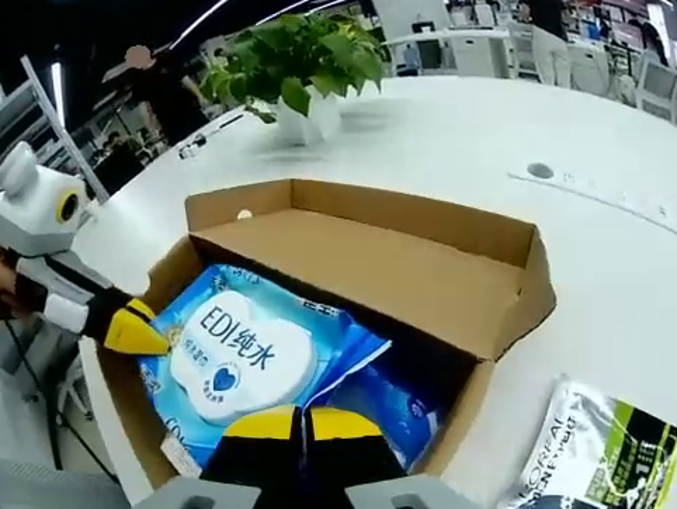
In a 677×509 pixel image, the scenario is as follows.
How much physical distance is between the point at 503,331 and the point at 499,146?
38.7 cm

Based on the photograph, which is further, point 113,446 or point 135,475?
point 113,446

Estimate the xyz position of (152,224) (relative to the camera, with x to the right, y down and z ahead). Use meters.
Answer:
(-0.441, -0.080, 0.606)

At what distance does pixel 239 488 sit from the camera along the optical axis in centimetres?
4.9

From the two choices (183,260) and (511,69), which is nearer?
(183,260)

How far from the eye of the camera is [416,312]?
0.149 m

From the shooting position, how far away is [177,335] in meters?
0.178

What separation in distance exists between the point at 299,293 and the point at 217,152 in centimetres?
84.2

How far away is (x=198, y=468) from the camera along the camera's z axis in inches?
4.88

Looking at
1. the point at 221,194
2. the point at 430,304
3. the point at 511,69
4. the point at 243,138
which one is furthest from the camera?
the point at 511,69

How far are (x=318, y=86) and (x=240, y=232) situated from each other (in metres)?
0.338

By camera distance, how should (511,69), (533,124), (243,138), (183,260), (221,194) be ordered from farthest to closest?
(511,69), (243,138), (533,124), (221,194), (183,260)

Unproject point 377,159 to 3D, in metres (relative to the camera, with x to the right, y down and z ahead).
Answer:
(0.065, -0.155, 0.467)

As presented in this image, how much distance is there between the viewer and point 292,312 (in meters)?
0.165

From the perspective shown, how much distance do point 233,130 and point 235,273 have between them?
3.320 feet

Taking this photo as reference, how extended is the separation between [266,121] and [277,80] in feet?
0.767

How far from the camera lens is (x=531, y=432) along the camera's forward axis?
142 millimetres

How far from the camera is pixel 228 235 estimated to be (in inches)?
10.51

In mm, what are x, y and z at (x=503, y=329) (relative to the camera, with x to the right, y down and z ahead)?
(86, 36, 132)

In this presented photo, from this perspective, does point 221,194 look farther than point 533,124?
No

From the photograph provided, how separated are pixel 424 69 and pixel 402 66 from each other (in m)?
0.325

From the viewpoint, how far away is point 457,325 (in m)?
0.139

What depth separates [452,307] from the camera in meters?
0.156
